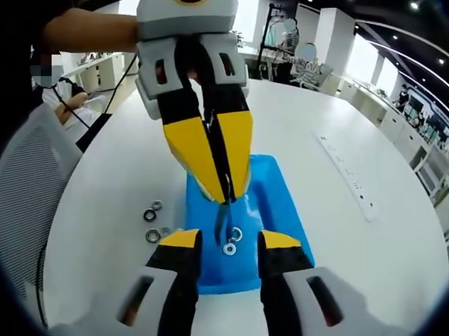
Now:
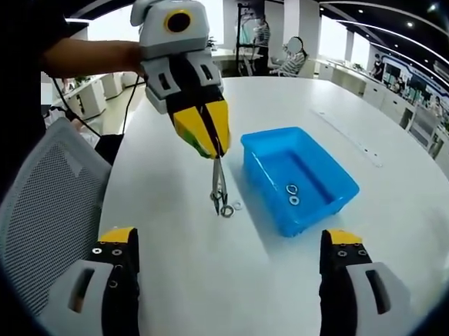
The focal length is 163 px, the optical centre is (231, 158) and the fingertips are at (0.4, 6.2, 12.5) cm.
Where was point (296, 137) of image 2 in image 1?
[268, 168]
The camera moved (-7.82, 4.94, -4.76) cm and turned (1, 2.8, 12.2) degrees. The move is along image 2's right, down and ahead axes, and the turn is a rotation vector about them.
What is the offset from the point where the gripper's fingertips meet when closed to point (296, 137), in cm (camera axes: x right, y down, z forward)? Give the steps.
In image 1: (268, 168)
Lens distortion: too large to triangulate
Estimated depth ≈ 28.9 cm
Right of the camera ≈ 12.5 cm
Down from the camera ≈ -4.1 cm
Offset = (right, down, depth) - fingertips = (12.5, -4.1, 28.9) - (0.4, 6.2, 12.5) = (12.1, -10.3, 16.4) cm
Between the fingers? no
